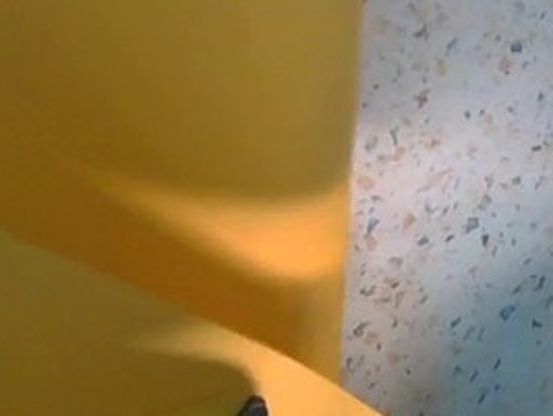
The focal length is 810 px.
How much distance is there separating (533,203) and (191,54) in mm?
83

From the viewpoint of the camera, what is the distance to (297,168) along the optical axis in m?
0.104

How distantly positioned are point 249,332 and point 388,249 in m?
0.030

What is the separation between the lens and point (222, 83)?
9.3cm

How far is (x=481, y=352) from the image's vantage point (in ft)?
0.511

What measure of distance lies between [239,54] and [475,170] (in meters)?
0.057

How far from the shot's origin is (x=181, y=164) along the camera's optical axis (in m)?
0.094

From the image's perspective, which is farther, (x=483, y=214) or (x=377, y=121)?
(x=483, y=214)

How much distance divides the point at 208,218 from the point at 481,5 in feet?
0.180

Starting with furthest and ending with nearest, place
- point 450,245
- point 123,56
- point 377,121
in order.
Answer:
point 450,245 → point 377,121 → point 123,56

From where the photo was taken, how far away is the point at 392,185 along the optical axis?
0.124 m

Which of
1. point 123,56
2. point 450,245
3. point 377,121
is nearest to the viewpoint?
point 123,56

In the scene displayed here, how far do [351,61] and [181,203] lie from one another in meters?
0.031

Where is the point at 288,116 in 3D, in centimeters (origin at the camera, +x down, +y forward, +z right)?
(-1.1, 10.0, 0.2)

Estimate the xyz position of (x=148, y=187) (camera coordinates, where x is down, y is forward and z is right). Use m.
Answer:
(-0.002, 0.094, -0.014)

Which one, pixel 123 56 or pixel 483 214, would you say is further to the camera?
pixel 483 214

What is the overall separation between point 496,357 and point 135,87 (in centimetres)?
10.2

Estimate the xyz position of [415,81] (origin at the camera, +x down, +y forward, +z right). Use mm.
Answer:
(-19, 119, 21)

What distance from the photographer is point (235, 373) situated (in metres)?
0.098

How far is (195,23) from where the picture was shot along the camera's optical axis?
0.290 ft

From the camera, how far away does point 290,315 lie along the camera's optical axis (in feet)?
0.374

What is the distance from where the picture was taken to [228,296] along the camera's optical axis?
0.106 metres

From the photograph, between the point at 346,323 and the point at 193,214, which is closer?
the point at 193,214
